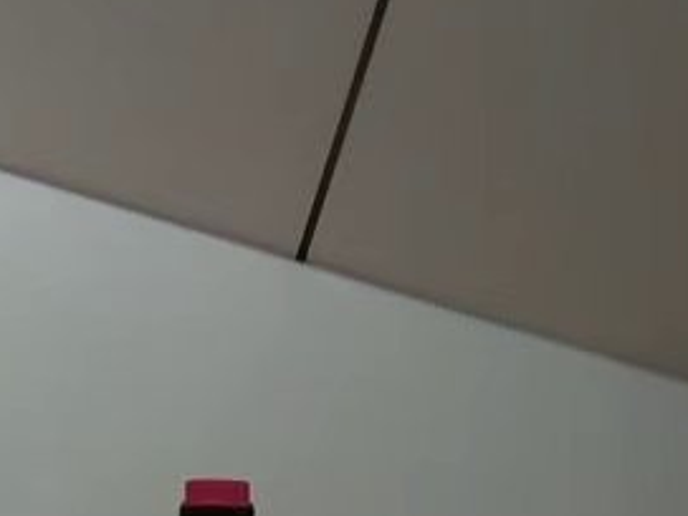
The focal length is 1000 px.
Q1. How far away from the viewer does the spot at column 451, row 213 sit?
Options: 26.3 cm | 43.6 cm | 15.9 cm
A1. 43.6 cm

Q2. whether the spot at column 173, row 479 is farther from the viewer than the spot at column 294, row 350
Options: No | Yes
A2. No

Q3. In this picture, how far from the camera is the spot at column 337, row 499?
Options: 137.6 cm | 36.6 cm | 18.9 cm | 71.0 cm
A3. 36.6 cm

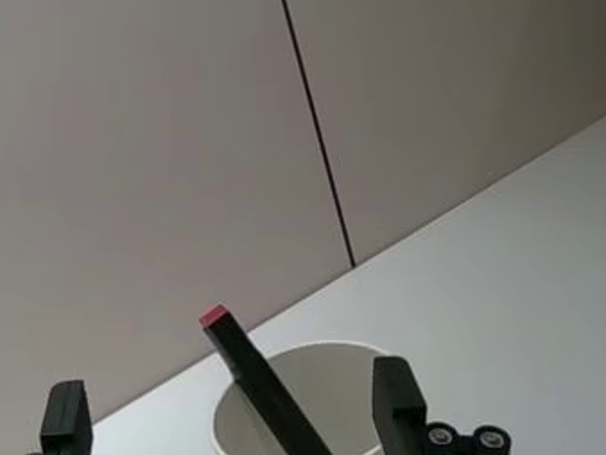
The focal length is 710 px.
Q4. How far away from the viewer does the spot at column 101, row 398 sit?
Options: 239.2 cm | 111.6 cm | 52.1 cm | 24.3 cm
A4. 52.1 cm

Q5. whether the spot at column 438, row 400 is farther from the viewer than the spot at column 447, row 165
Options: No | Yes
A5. No

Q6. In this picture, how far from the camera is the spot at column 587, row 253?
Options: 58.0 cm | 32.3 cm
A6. 58.0 cm

